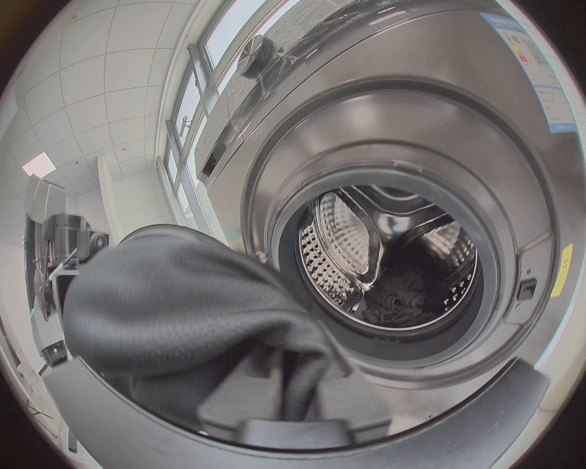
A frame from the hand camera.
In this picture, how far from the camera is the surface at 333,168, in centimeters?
roughly 14cm
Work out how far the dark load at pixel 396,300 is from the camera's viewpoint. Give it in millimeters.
roughly 270mm
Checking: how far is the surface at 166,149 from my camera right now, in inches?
roughly 95in
